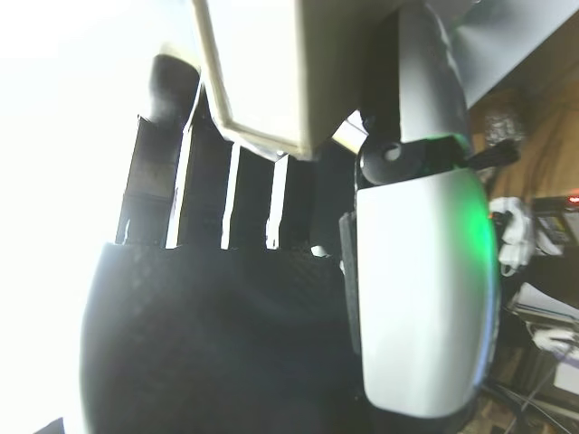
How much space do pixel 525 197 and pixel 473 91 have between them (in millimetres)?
351

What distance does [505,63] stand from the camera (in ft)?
1.524

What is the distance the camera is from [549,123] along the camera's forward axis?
29.55 inches

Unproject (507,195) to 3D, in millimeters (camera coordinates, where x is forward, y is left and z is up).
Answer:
(763, -595, 103)

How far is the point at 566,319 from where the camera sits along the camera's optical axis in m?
0.787

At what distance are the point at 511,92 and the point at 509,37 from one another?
2.008ft

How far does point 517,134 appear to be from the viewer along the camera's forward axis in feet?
2.710

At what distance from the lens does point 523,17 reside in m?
0.394

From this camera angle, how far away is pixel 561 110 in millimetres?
736

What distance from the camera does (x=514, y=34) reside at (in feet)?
1.379

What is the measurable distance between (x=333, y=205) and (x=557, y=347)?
847 millimetres

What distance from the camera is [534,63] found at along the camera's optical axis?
82.7cm

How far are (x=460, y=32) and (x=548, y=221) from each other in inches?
19.86

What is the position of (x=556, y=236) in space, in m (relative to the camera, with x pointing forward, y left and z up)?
(0.680, -0.663, -0.008)

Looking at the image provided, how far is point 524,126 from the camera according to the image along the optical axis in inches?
32.76

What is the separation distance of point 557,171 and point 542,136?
0.522 ft

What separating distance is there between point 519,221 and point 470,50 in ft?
1.570

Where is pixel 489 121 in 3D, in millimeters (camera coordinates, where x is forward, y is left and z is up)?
(861, -618, 348)
